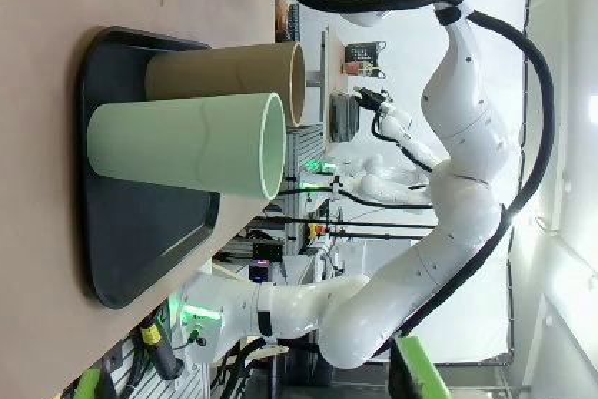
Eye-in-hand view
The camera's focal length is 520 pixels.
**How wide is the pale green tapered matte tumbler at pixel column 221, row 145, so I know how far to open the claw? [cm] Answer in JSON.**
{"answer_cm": 6.8}

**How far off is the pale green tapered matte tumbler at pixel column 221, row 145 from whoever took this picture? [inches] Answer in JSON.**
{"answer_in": 14.6}

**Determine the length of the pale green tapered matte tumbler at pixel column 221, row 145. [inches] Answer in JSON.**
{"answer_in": 6.4}

